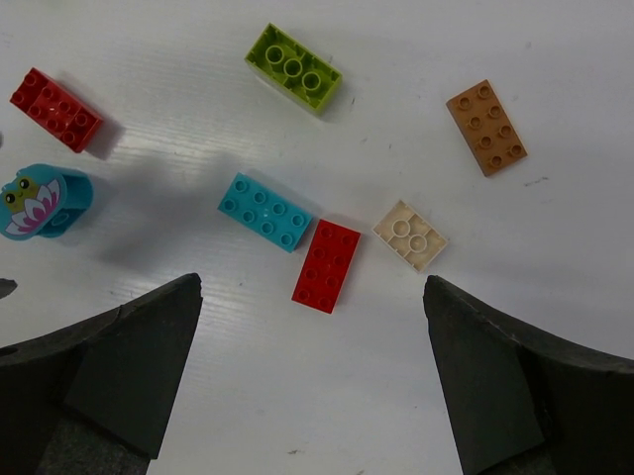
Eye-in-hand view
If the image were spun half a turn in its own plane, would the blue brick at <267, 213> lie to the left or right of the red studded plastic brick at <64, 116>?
left
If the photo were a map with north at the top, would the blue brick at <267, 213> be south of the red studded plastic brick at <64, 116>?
yes
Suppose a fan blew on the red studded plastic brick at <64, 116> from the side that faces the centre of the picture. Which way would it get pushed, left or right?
left
